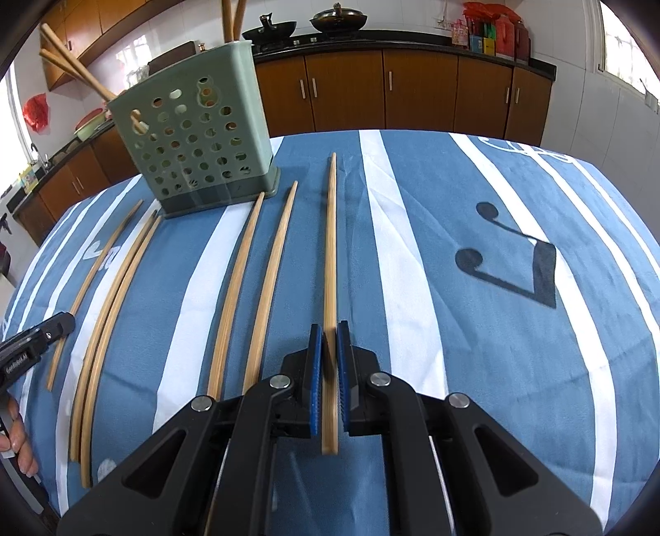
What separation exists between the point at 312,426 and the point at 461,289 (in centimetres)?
12.0

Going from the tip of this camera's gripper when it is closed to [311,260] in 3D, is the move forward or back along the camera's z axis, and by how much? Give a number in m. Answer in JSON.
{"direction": "forward", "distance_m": 0.038}

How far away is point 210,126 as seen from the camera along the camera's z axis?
0.164 metres

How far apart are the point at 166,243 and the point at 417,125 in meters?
1.407

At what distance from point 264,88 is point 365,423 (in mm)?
1381

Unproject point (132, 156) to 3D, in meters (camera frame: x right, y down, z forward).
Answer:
(-0.184, -0.104, 0.167)

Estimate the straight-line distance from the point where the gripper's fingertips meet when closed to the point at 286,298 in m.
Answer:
0.039

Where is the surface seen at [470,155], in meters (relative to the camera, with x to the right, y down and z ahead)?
(0.173, -0.138, 0.256)

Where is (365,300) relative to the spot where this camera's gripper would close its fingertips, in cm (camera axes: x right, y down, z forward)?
(1.9, -1.8, 1.4)

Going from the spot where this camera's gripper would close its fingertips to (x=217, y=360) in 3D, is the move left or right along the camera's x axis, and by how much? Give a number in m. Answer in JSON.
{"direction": "left", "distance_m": 0.062}

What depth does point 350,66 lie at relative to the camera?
3.107ft

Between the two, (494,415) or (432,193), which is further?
(432,193)

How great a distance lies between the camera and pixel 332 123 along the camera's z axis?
46.98 inches

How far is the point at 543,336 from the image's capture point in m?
0.110

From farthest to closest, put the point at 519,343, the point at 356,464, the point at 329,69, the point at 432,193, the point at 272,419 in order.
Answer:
the point at 329,69
the point at 432,193
the point at 519,343
the point at 356,464
the point at 272,419

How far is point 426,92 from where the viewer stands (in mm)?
1034

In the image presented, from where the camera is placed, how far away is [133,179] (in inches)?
13.24

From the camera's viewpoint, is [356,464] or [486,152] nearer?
[356,464]

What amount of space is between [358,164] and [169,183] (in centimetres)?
19.1

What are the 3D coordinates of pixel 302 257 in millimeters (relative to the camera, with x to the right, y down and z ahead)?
(-18, -7, 170)

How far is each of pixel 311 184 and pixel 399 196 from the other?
0.081 meters

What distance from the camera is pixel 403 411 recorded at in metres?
0.061

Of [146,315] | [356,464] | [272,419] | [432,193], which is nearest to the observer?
[272,419]

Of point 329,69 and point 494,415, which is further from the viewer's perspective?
point 329,69

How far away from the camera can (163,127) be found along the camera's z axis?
0.154 metres

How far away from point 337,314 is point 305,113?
1.304 metres

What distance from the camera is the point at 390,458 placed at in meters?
0.048
